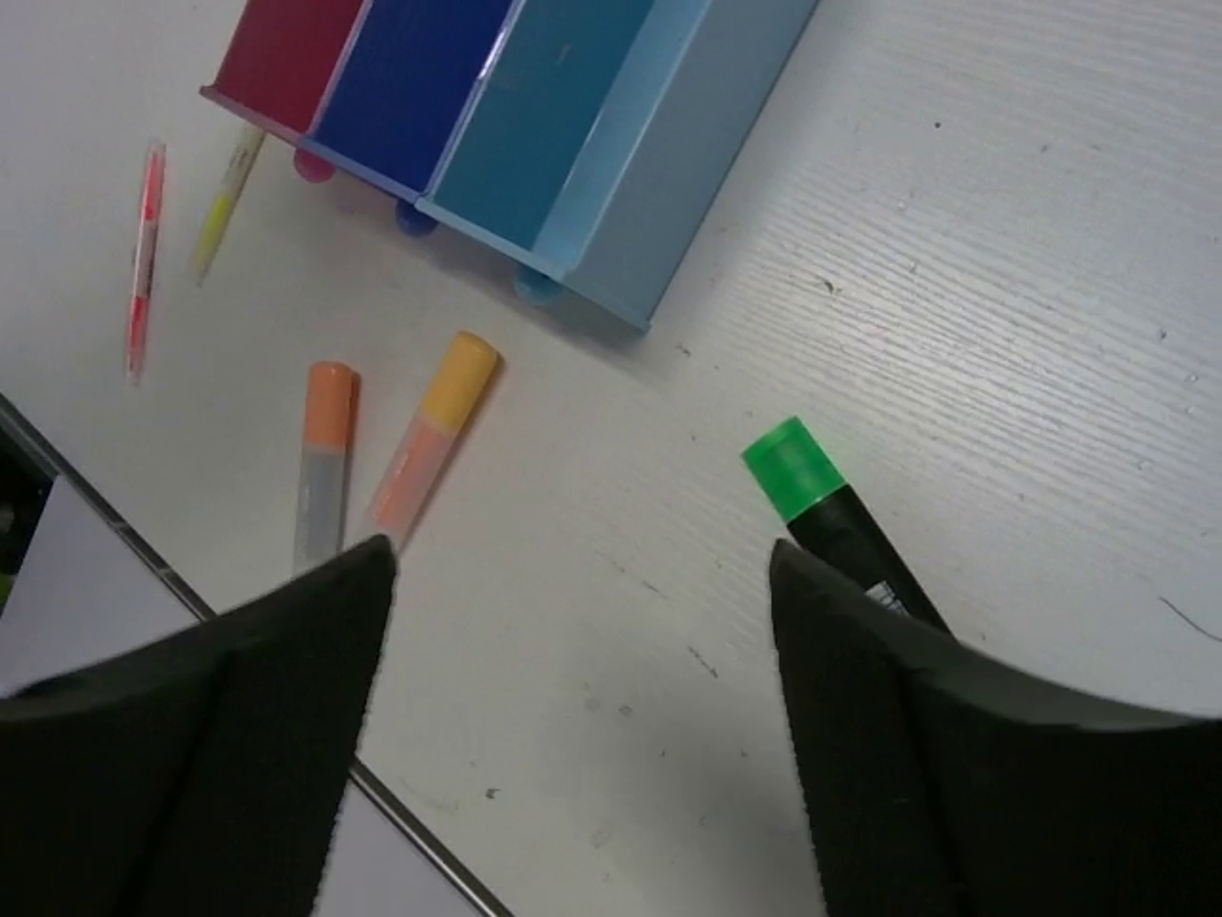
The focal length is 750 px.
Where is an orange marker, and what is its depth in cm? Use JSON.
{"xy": [464, 373], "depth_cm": 33.6}
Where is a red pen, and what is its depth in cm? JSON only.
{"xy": [155, 167], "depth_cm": 46.7}
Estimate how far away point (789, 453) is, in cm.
27.4
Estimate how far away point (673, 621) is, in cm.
30.3
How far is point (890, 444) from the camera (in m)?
0.273
